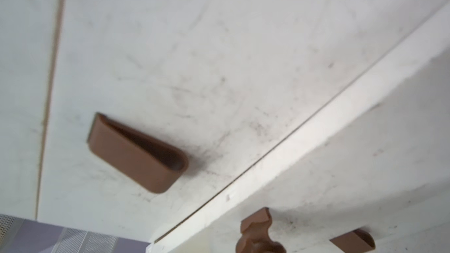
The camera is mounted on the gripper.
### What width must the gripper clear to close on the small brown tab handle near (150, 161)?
Roughly 1.6 centimetres.

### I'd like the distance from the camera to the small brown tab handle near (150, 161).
Roughly 7.8 centimetres.

